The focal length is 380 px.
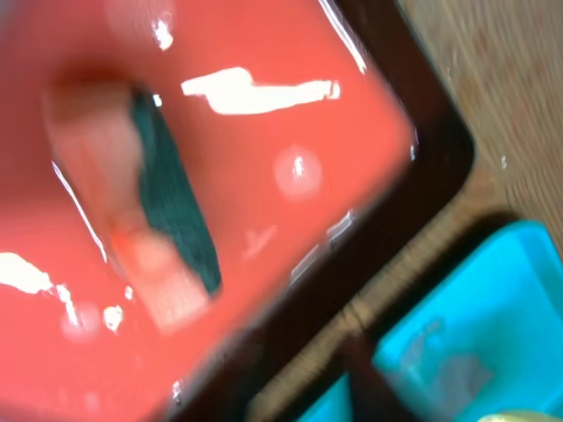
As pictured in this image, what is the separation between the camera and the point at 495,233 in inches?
10.52

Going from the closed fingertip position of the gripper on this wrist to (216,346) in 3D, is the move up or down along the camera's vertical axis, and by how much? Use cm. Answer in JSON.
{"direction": "down", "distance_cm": 4.4}

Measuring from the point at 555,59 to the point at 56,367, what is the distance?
326mm

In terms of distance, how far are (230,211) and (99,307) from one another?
3.01 inches

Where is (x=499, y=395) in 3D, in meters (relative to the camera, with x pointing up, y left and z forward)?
(-0.206, -0.243, 0.409)

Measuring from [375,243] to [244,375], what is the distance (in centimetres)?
13.9

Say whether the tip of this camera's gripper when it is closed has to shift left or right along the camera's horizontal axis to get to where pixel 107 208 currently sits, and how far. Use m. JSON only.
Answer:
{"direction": "left", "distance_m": 0.069}

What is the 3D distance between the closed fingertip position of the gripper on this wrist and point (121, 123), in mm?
97

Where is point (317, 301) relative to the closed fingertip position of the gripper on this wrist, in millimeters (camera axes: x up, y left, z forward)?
(-15, -15, 108)

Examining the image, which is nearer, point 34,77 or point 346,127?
point 34,77

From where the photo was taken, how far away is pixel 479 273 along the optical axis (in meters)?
0.29

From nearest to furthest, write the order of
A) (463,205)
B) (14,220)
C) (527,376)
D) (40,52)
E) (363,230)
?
(40,52) < (14,220) < (363,230) < (463,205) < (527,376)

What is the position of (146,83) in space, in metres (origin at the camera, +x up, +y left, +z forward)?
(0.048, 0.051, 0.146)

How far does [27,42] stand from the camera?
0.421 feet

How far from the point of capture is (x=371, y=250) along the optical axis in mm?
196

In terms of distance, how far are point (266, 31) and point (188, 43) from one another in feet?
0.10

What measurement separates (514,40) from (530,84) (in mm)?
35

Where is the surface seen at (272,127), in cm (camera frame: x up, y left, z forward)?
(3.7, 0.4, 17.1)

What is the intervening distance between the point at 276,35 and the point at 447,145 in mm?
96

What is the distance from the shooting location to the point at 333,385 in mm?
287

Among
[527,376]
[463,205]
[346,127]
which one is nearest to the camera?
[346,127]

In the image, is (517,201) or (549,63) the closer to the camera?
(549,63)

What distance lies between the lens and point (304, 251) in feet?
0.69

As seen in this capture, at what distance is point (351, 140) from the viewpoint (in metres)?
0.19

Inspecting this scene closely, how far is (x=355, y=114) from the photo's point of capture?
181mm

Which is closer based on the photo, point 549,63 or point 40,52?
point 40,52

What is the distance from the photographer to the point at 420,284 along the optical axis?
0.28 meters
